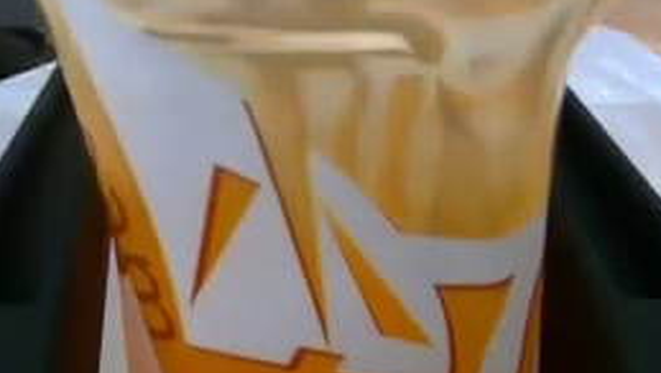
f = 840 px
Query: How far back from the lens is pixel column 44, row 358, in centimeters? Answer in a sentence.
Result: It's about 7.3 cm away.
Query: Is pixel column 37, row 220 at a shallower depth than pixel column 659, row 162?
Result: Yes
Query: How far does pixel column 26, row 361 lie from the point of view of this shot, in centimeters? Tell me briefly.
Result: Roughly 7.2 cm from the viewpoint.
Query: What is the Euclidean distance between pixel column 26, row 361 and pixel column 659, row 162, in centimeters? Answer in a sentence.
Result: It's about 17.3 cm.
